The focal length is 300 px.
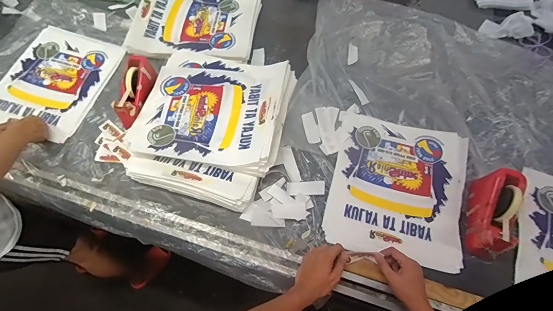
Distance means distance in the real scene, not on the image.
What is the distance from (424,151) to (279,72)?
0.46 meters

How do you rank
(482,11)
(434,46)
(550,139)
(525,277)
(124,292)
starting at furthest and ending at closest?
(124,292), (482,11), (434,46), (550,139), (525,277)

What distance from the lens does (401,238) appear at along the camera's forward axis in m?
0.74

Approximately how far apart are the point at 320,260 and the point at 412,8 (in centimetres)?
97.5

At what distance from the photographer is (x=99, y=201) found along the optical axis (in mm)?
771

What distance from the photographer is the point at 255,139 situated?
77.7 cm

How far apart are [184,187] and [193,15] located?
0.66 metres

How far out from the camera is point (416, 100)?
868 mm

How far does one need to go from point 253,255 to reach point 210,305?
92.5 cm

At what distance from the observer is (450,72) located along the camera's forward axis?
93.0cm

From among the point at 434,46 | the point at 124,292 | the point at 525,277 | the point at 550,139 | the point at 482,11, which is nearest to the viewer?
the point at 525,277

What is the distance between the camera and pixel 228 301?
4.796 feet

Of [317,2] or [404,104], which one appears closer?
[404,104]

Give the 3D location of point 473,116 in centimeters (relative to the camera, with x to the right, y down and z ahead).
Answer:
(57.9, -11.6, 88.2)

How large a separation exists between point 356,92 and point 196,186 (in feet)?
1.78

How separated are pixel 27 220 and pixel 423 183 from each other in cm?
115.0

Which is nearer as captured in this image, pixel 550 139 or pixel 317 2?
pixel 550 139

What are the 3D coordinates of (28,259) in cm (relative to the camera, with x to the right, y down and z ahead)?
(-73.7, 30.8, 89.2)

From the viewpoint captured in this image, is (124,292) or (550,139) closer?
(550,139)

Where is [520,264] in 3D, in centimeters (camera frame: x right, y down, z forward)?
(58.6, 26.2, 72.2)

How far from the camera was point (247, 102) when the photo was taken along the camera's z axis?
0.86 meters

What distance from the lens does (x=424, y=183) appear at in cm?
79.7

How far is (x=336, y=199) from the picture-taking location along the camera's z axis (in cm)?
78.7
